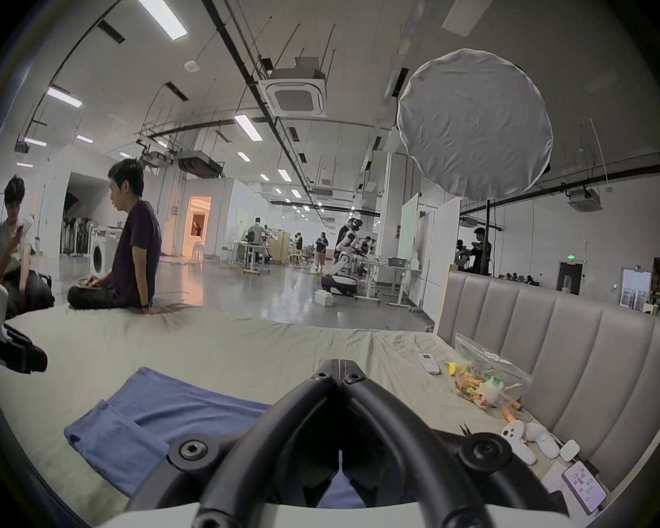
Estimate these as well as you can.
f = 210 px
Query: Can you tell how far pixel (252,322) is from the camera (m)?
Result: Around 0.93 meters
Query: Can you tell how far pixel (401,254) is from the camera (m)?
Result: Around 4.23 meters
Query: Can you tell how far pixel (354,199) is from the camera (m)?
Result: Around 7.22 meters
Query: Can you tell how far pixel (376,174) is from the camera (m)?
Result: Around 6.72 meters
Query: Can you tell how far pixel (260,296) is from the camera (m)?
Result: Around 3.36 meters
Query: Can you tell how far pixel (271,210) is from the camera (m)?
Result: Around 7.15 meters
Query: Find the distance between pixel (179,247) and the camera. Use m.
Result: Around 6.26 meters
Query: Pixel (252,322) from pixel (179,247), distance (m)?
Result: Around 7.30 meters
